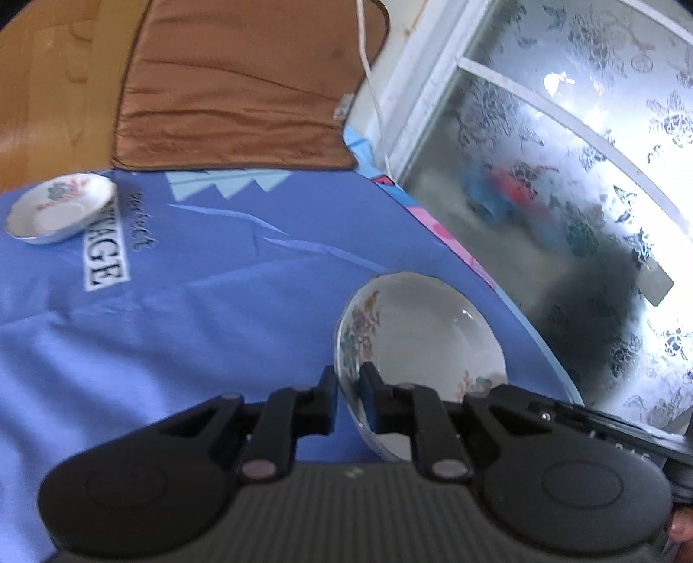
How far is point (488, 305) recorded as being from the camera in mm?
330

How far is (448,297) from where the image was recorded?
195mm

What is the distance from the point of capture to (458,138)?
1.660ft

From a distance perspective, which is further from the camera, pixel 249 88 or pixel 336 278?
pixel 249 88

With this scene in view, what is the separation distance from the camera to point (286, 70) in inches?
14.66

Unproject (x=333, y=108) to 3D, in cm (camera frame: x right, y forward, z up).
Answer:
(-3.6, 48.0, 31.8)

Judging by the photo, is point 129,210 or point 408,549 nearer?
point 408,549

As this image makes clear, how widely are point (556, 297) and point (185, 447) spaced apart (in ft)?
1.745

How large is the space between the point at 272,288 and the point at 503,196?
1.389 feet

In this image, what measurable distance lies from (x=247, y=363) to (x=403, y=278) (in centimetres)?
10.6

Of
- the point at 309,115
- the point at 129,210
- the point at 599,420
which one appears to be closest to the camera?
the point at 599,420

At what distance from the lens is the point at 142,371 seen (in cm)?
15.1

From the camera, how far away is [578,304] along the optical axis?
0.416 meters

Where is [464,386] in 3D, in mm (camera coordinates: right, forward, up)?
(66, 180, -54)

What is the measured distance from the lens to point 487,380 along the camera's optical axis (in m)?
0.179

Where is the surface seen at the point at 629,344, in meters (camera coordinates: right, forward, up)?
(0.419, 0.352, -0.074)

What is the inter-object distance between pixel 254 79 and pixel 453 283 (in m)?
0.377

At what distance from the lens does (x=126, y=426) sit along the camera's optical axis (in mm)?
127

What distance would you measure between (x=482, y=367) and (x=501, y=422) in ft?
0.353

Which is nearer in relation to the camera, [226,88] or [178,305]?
[178,305]

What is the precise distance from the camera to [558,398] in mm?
275

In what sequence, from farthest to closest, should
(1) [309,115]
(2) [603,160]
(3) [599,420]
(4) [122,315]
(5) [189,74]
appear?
(1) [309,115]
(2) [603,160]
(5) [189,74]
(4) [122,315]
(3) [599,420]

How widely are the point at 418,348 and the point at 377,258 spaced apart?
0.466ft
